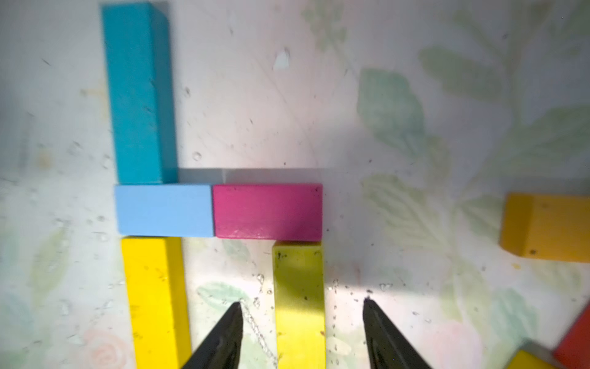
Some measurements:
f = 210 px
Operator: Let me know the depth of the spot at (x=400, y=175). Roughly is fine. Don't use digits.
Robot: twelve centimetres
Operator: How far does the camera sit from the spot at (x=395, y=136)? Roughly is fine. Don't use digits.
Robot: eleven centimetres
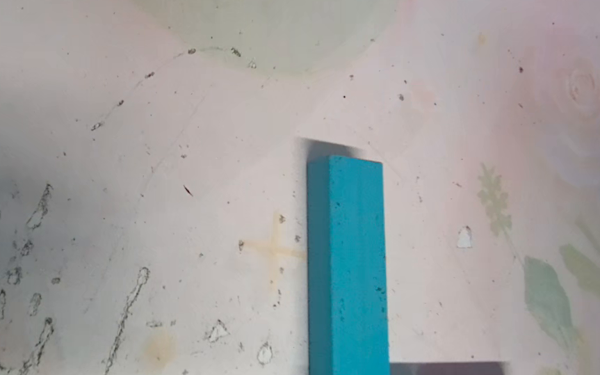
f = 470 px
Operator: Let me know the depth of the spot at (x=549, y=12). Roughly is fine. Don't use digits.
Robot: thirty-three centimetres
Operator: How far does the camera sit from the spot at (x=484, y=289)? Roughly is fine. Don't use digits.
Robot: twenty-seven centimetres
